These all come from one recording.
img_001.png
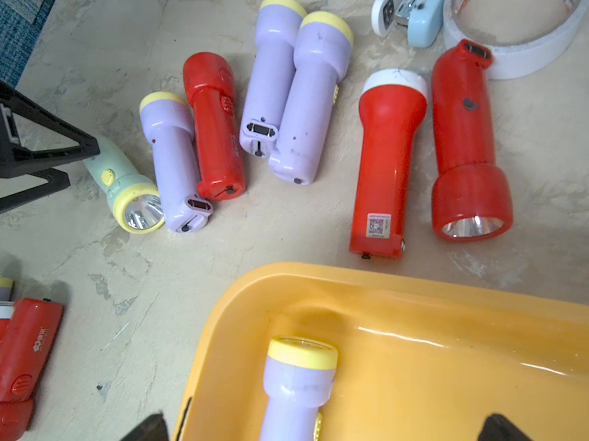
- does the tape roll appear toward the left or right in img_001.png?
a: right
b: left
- a
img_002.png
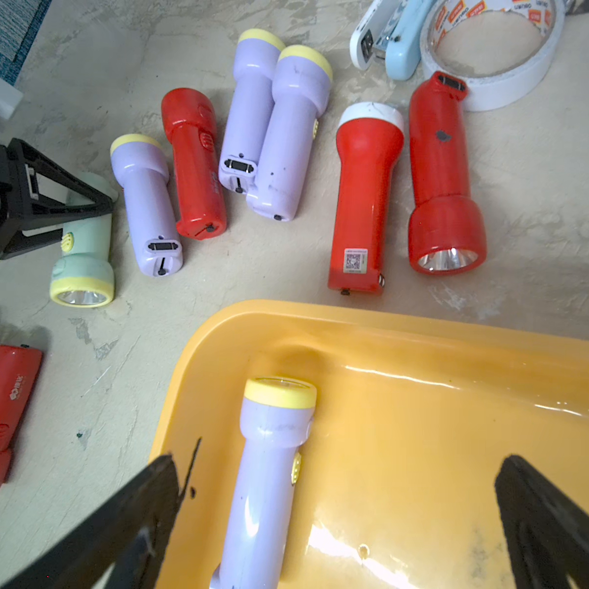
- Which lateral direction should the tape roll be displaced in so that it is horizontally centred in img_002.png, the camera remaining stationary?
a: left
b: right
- a
